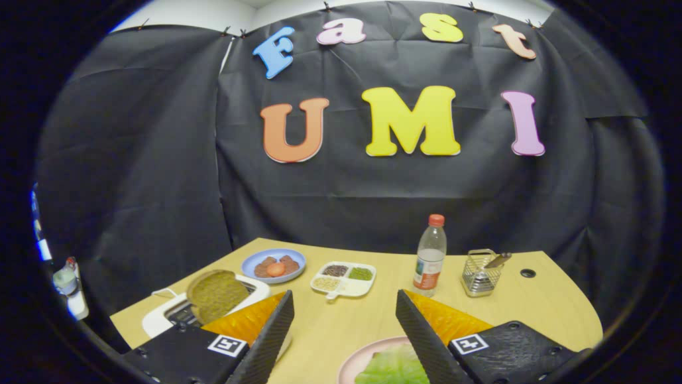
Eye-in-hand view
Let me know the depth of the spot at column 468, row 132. about 68.0 cm
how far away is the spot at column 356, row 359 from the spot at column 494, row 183 about 80.2 cm
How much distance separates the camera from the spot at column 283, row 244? about 82.1 cm
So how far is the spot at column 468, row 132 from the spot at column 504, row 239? about 53.3 cm
